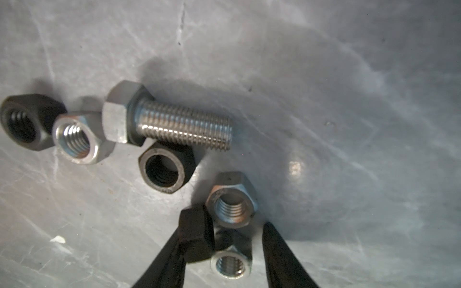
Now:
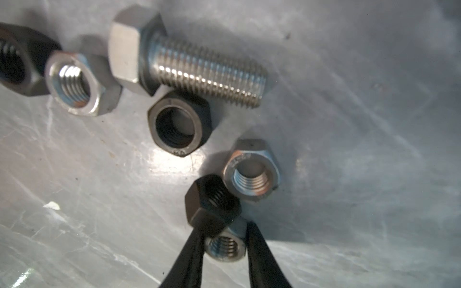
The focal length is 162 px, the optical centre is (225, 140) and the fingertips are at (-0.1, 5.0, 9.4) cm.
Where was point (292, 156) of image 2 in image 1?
[267, 184]
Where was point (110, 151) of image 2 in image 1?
[109, 188]
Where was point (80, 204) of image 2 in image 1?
[84, 237]
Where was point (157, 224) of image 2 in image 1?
[154, 250]
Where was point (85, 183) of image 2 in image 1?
[88, 218]
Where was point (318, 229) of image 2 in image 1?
[300, 246]
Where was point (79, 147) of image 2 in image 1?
[82, 186]
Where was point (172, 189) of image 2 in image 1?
[166, 219]
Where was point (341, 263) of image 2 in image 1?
[326, 278]
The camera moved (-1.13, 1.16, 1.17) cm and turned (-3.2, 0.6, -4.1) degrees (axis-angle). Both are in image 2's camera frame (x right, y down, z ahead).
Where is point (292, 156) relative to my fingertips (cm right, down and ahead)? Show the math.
Match in image 1: (267, 184)
Lens distortion: small
Without the rotation = (267, 184) rotated by (3.2, -0.6, 4.1) degrees = (262, 177)
Disparity in x = 262 - 292 = -30 px
Pixels from centre = 262 - 225 = 37 px
Depth = (focal length * move right - pixels from centre * move ahead) / disparity = (162 * (-1.13) - 37 * 1.17) / (-30) = (-183.06 - 43.29) / (-30) = -226.35 / (-30) = 7.5 cm
Right of the camera = (x - centre x) * depth / focal length = (292 - 225) * 7.5 / 162 = 3.1 cm
Down from the camera = (y - centre y) * depth / focal length = (156 - 140) * 7.5 / 162 = 0.7 cm
Offset = (right, down, depth) - fingertips = (3.1, 0.7, 7.5) - (-0.1, 5.0, 9.4) = (3.2, -4.3, -1.9) cm
Between the fingers? no
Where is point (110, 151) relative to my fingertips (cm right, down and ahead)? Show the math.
Match in image 1: (109, 188)
Lens distortion: small, but non-square pixels can throw off triangulation
Depth ≈ 9.0 cm
Right of the camera = (x - centre x) * depth / focal length = (110 - 225) * 9.0 / 162 = -6.4 cm
Down from the camera = (y - centre y) * depth / focal length = (151 - 140) * 9.0 / 162 = 0.6 cm
Offset = (right, down, depth) - fingertips = (-6.4, 0.6, 9.0) - (-0.1, 5.0, 9.4) = (-6.3, -4.4, -0.4) cm
Between the fingers? no
